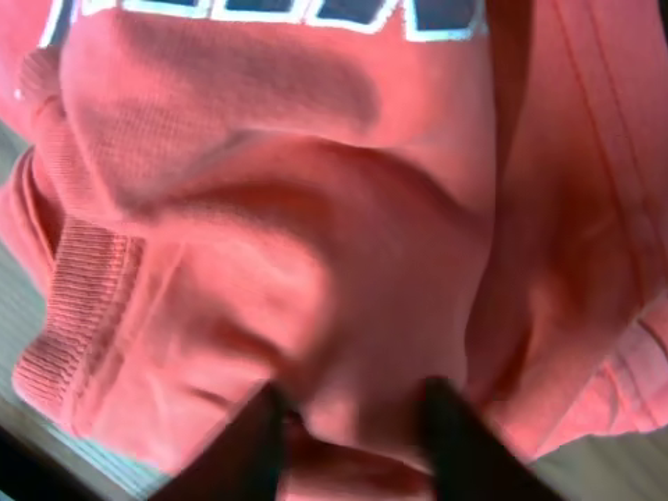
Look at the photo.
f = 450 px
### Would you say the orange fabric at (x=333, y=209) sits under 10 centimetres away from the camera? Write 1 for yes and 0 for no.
1

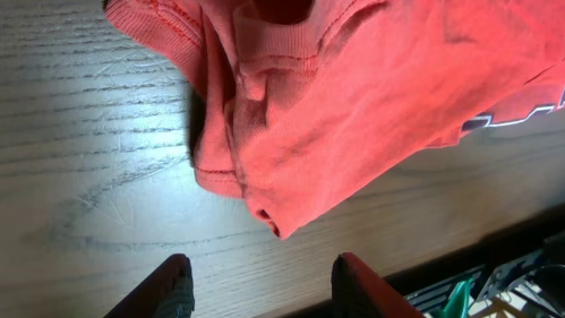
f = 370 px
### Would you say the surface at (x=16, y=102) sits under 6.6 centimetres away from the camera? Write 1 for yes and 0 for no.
0

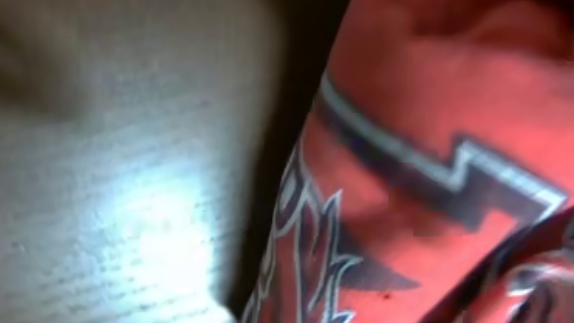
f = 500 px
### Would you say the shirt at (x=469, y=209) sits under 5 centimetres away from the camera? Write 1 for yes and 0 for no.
0

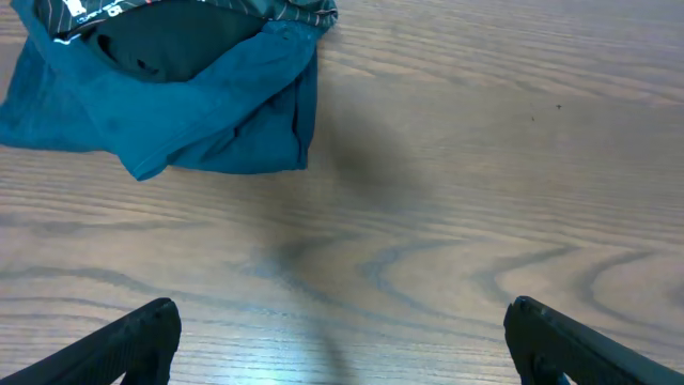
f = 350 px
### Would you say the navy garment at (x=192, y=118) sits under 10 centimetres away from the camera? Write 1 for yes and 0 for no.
0

